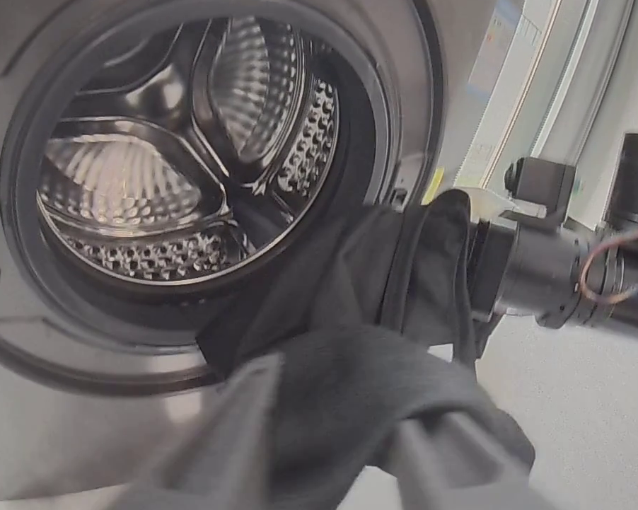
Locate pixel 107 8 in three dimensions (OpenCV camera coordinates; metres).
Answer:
(-0.114, -0.123, 0.146)

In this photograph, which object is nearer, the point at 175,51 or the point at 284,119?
the point at 175,51

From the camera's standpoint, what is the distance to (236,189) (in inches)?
24.61

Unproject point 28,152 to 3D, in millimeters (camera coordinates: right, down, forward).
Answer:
(-167, -50, 170)

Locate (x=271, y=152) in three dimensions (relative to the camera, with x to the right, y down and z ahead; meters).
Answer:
(-0.087, -0.181, 0.633)

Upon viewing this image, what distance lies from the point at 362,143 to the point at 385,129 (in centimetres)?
3.0

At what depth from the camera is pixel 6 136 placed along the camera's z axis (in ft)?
0.519

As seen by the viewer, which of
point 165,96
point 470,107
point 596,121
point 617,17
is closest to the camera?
point 470,107

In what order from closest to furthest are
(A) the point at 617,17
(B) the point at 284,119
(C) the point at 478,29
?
1. (C) the point at 478,29
2. (B) the point at 284,119
3. (A) the point at 617,17

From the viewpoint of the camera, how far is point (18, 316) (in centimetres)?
23.4

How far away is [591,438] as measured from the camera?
0.766 meters

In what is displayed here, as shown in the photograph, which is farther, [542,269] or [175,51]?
[175,51]

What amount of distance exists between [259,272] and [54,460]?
32.5 cm

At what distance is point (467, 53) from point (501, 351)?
0.895 m

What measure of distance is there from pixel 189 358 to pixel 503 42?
1.569 feet

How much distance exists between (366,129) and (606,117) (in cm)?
227.2

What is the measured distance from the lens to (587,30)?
4.759 feet

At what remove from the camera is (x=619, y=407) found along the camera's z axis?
0.873 meters

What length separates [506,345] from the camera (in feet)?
3.314

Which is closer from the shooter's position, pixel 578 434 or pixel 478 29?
pixel 478 29

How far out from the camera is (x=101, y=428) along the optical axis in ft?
1.150

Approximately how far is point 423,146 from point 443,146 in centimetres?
2.9

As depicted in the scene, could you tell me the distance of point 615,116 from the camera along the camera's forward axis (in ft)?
5.523
